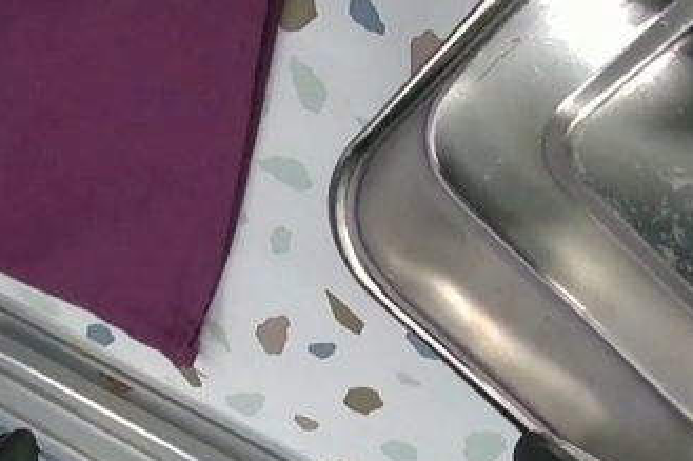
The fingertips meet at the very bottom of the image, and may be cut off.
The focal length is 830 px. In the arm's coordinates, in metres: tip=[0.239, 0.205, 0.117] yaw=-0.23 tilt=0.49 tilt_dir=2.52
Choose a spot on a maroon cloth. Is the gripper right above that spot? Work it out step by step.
Maroon cloth: at (57, 123)
Spot straight below the gripper: (445, 194)
Error right in the image ≈ -0.134 m
Error up in the image ≈ -0.009 m (measured parallel to the ground, though from here the point appears above the landing spot)
Image right, in the arm's axes = (cos(yaw), sin(yaw)) = (cos(-0.23), sin(-0.23)) = (0.974, -0.228)
Image up, in the arm's axes = (-sin(yaw), cos(yaw)) = (0.228, 0.974)
Move = error right · image right + error up · image up = -0.134 · (0.974, -0.228) + (-0.009) · (0.228, 0.974) = (-0.133, 0.022) m
Target = tip + move = (0.239, 0.205) + (-0.133, 0.022) = (0.106, 0.227) m
Distance to move = √((-0.133)² + 0.022²) = 0.135 m
Lined up (within 0.02 m)? 0.135 ≥ 0.02, so no
